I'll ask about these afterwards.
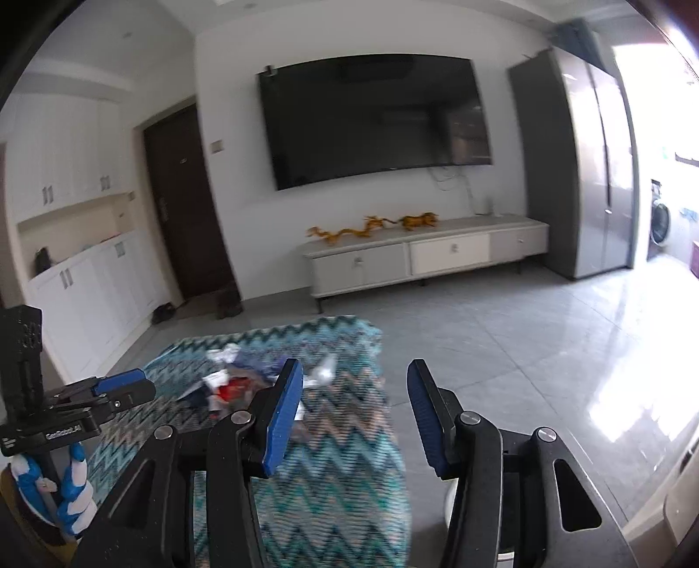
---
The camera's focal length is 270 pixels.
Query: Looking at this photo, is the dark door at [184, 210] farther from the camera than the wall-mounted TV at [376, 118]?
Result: yes
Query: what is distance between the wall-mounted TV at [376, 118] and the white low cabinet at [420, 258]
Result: Around 0.99 meters.
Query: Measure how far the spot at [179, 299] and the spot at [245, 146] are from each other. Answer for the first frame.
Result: Estimated: 1.85 meters.
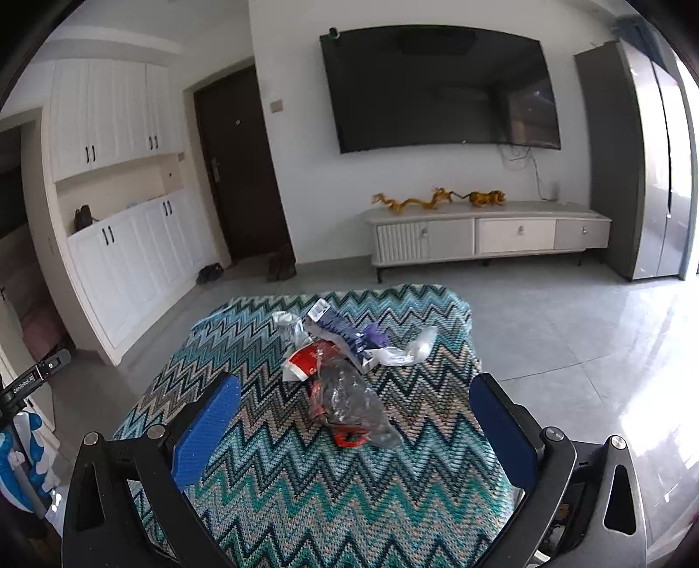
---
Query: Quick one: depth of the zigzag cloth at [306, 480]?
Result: Around 0.25 meters.
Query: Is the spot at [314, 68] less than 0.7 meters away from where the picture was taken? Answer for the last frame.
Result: no
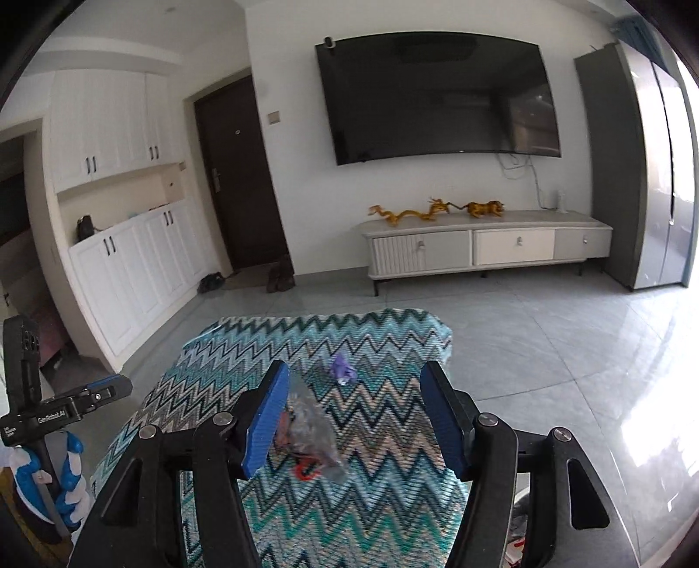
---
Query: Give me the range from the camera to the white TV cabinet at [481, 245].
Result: About 1.47 meters.
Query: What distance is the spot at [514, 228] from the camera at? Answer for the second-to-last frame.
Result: About 1.43 meters from the camera.
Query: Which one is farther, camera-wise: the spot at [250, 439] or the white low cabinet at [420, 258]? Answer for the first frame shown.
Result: The white low cabinet at [420, 258] is the farther one.
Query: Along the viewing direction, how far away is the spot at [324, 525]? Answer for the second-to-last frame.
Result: About 0.20 meters.
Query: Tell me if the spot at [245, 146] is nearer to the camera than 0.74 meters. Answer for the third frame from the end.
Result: no
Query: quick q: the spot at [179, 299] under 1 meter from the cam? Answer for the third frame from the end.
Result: no
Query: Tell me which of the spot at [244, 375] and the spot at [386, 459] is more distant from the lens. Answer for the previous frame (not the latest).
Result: The more distant is the spot at [244, 375].
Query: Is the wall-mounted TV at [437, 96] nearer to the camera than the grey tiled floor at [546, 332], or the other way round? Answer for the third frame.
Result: I'd say the grey tiled floor.
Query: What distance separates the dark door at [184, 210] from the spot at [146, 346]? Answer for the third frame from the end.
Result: Just about 1.37 meters.
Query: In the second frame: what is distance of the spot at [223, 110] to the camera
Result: 1.95 meters.
